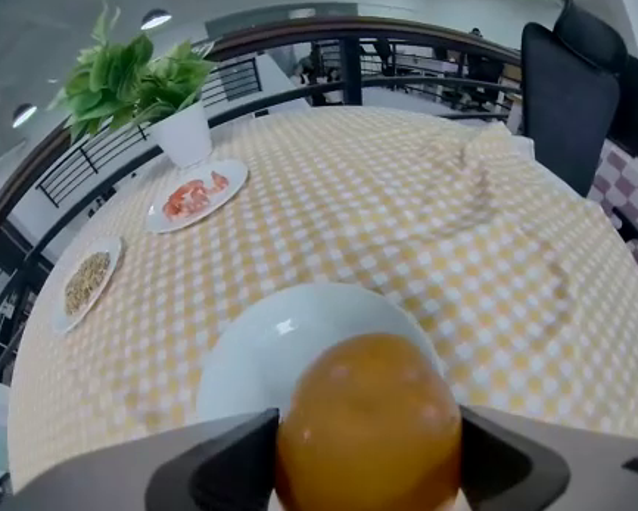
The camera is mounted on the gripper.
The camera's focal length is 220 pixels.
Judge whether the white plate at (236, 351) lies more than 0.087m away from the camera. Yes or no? yes
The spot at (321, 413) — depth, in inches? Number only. 2.6
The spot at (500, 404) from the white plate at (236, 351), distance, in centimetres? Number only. 18.2
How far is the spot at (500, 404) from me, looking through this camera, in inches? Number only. 3.5
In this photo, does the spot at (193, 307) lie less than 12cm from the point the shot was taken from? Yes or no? no
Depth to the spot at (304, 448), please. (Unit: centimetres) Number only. 6.3
